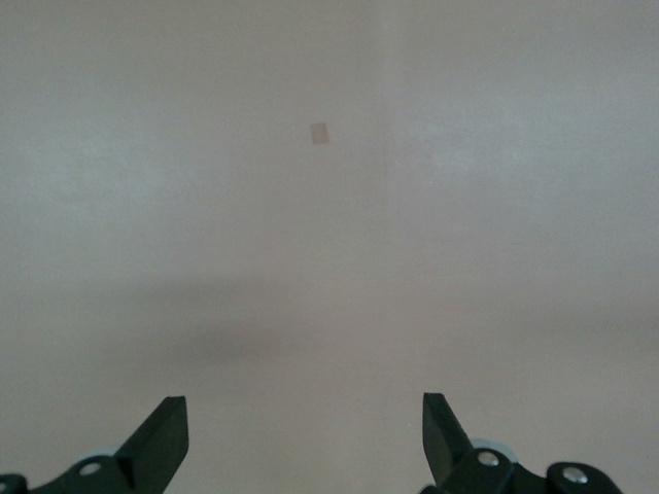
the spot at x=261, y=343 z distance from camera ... 61.9 centimeters
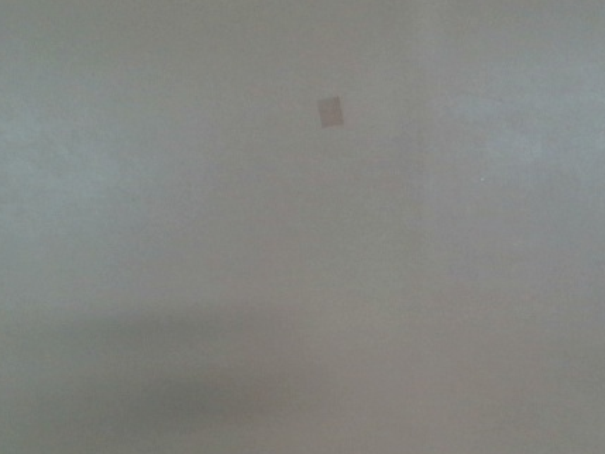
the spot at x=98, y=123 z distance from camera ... 61.2 centimeters
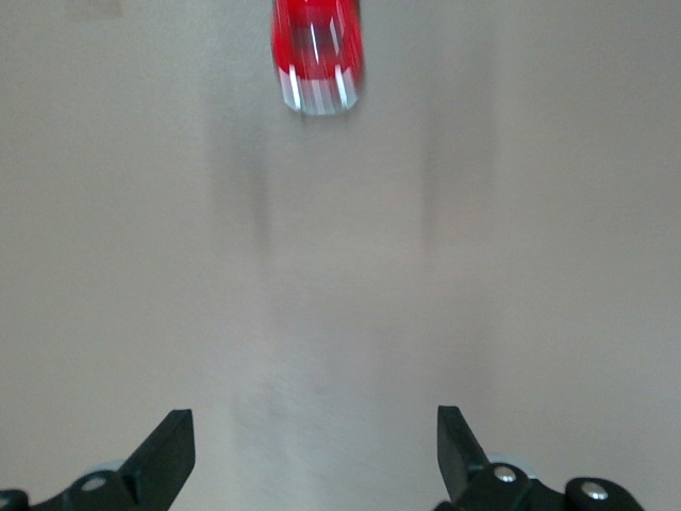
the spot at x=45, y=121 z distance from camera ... 21.6 centimeters
